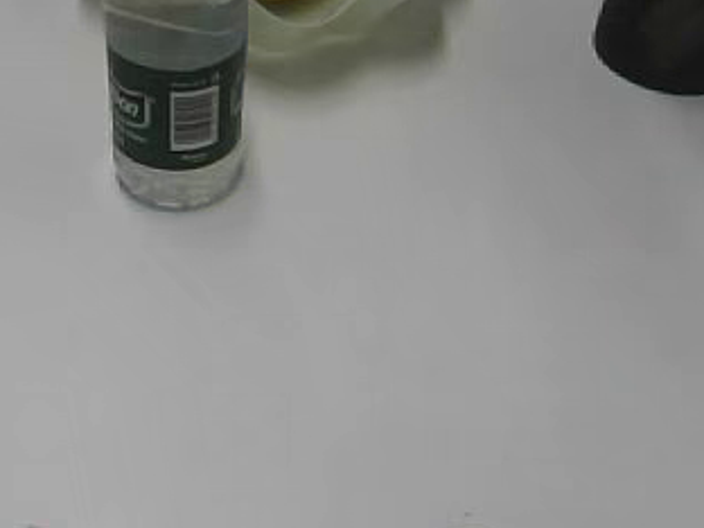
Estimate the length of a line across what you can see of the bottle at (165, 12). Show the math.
Actual span ≈ 5.6 cm
Opposite edges: (104, 12), (247, 12)
Apparent span = 247 - 104 = 143 px
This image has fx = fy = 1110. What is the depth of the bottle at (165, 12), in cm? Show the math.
Distance from the camera = focal length · actual span / apparent span = 1110 · 5.6 / 143 = 43.5 cm
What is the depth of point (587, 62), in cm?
57.5
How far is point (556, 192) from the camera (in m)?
0.509
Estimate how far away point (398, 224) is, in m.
0.493
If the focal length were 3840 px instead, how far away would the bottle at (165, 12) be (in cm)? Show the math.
Distance from the camera = focal length · actual span / apparent span = 3840 · 5.6 / 143 = 150.4 cm
